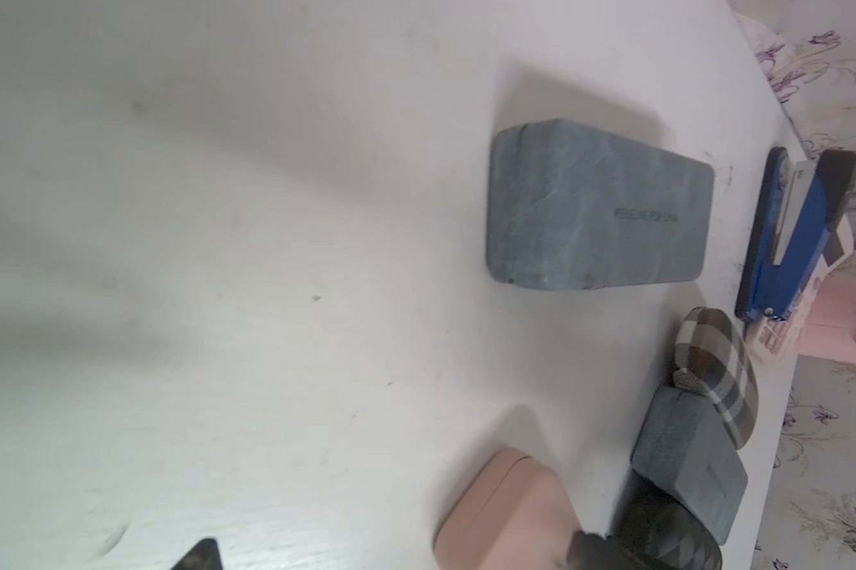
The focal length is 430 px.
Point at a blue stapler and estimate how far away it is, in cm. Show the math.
Location: (801, 208)
Opposite edges: (778, 319), (813, 162)
Apparent span = sqrt((813 - 778)**2 + (319 - 162)**2) = 161 px
Actual span ~ 13.9 cm
Depth = focal length * actual span / apparent span = 430 * 13.9 / 161 = 37.1 cm
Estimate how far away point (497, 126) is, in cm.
19.8
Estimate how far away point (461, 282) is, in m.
0.20
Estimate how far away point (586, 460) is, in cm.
28.3
